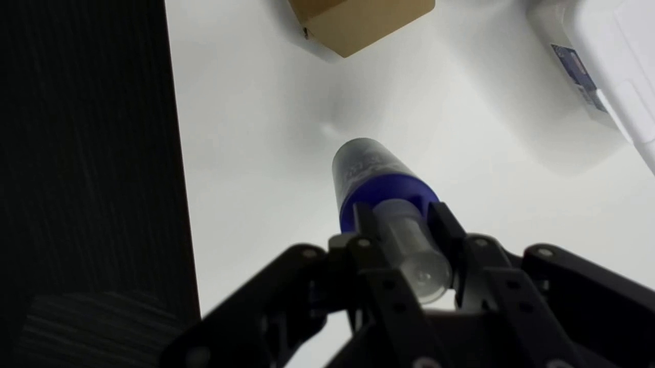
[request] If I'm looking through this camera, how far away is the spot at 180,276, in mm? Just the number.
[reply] 1383
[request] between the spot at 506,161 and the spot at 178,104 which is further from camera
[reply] spot at 506,161
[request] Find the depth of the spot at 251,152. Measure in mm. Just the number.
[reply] 383
